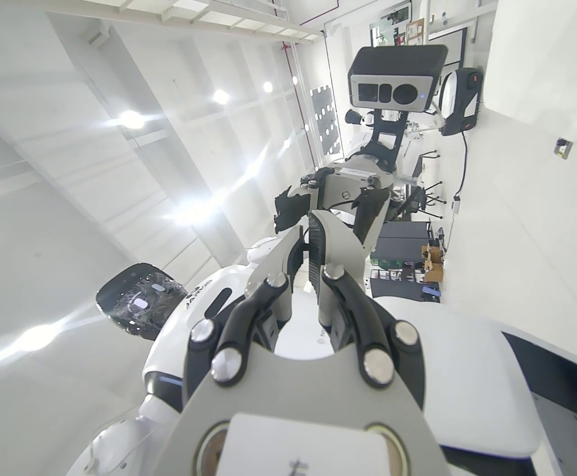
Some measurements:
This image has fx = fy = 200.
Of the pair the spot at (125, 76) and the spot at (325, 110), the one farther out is the spot at (325, 110).
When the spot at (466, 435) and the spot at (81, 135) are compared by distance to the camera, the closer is the spot at (466, 435).
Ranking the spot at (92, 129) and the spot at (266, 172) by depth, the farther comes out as the spot at (266, 172).
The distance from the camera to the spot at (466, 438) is 0.9 feet.
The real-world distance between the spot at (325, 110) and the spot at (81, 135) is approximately 21.9 feet.
